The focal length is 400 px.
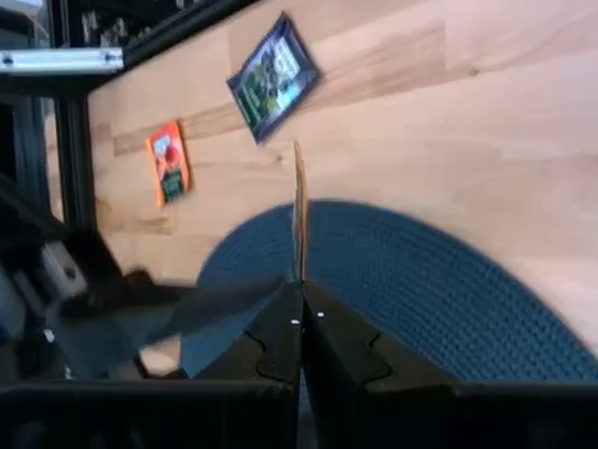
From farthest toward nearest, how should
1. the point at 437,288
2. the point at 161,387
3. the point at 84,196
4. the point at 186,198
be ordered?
the point at 84,196
the point at 186,198
the point at 437,288
the point at 161,387

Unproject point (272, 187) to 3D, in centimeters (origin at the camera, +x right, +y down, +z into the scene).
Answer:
(-2.2, -2.9, 32.1)

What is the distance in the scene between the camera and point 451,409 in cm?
3.8

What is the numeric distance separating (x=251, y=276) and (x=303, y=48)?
0.598ft

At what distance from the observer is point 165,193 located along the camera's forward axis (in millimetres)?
416

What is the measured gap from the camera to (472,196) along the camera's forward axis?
22.7cm

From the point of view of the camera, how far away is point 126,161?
0.472 m

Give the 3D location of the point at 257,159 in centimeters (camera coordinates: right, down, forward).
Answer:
(-3.5, -5.4, 32.9)

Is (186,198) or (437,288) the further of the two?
(186,198)

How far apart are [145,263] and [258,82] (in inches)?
10.22

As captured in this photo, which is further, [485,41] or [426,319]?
[426,319]

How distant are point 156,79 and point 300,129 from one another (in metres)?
0.212

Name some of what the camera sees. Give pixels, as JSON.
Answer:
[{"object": "orange tea sachet", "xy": [298, 213]}]

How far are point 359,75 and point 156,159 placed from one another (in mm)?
248

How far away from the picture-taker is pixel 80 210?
0.532 m

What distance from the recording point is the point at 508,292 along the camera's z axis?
0.216 meters

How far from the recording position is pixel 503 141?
0.216 meters

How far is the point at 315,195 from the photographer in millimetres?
294
